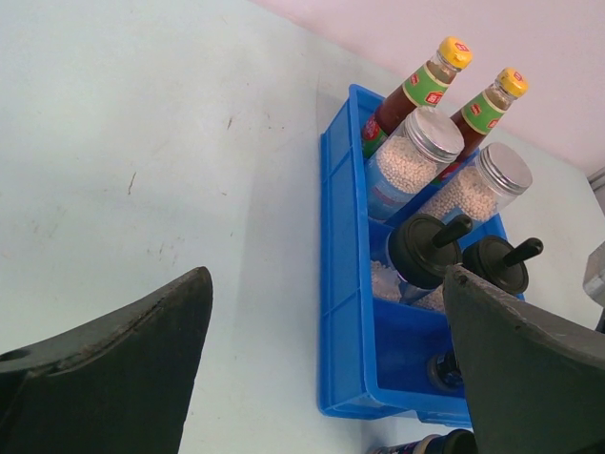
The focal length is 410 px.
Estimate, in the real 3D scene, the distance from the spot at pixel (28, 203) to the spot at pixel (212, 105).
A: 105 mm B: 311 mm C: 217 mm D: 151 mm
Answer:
C
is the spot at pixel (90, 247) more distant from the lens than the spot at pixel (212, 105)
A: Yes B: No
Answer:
B
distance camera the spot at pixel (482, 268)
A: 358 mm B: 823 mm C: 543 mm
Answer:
A
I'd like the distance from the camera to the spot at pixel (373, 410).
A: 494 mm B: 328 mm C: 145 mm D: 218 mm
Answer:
B
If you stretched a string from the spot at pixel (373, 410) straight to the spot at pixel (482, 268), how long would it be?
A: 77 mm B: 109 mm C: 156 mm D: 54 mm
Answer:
C
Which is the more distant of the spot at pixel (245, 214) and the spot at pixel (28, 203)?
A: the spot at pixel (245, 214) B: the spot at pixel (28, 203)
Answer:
A
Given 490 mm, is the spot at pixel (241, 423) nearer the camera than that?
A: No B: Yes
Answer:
B
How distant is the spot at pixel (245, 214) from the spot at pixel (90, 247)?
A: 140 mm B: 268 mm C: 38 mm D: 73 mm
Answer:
A
